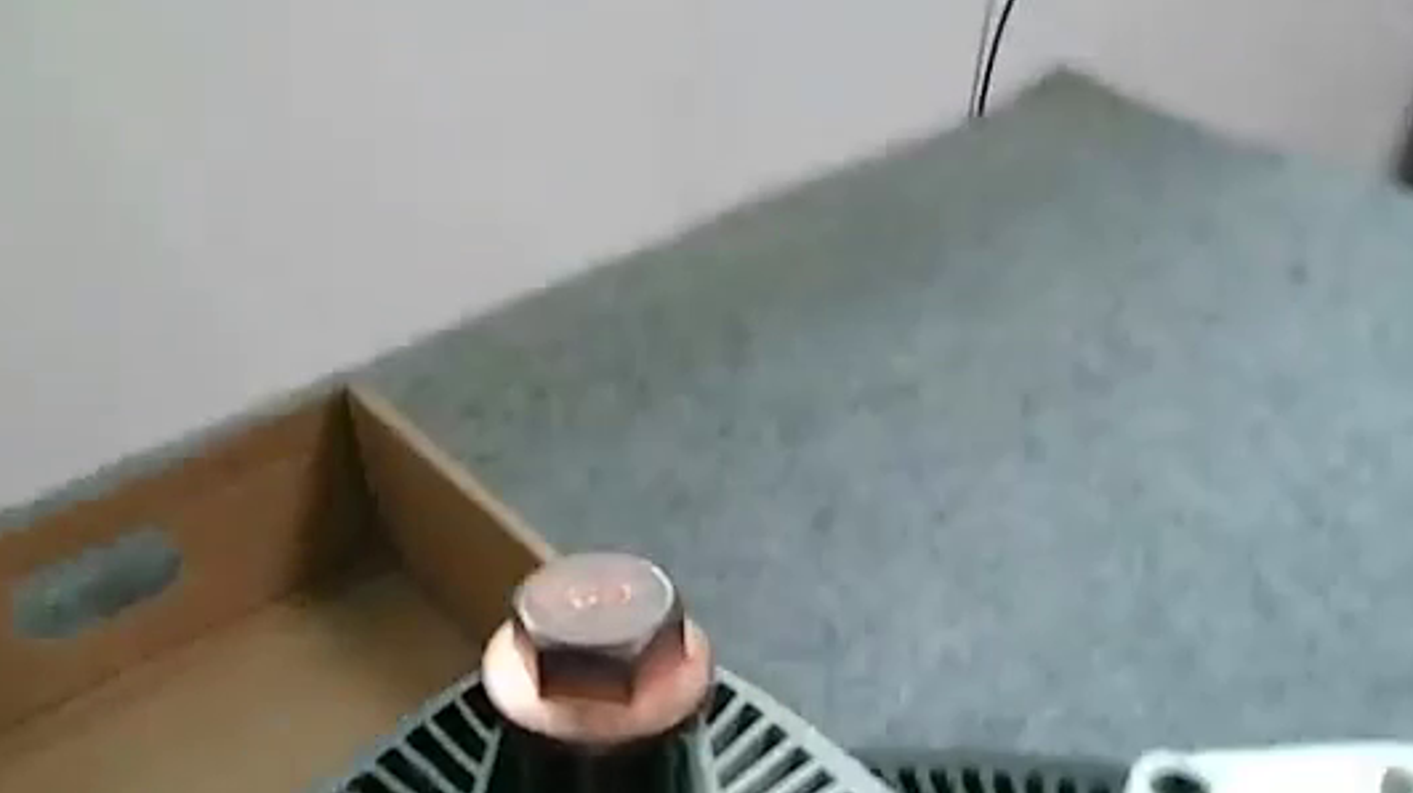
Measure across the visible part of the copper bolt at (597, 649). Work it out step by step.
Physical span ≈ 1.9 cm
Opposite edges: (597, 554), (597, 743)
Span in pixels = 743 - 554 = 189 px
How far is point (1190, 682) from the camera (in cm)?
33.3
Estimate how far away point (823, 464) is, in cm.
42.6
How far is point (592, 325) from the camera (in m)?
0.52
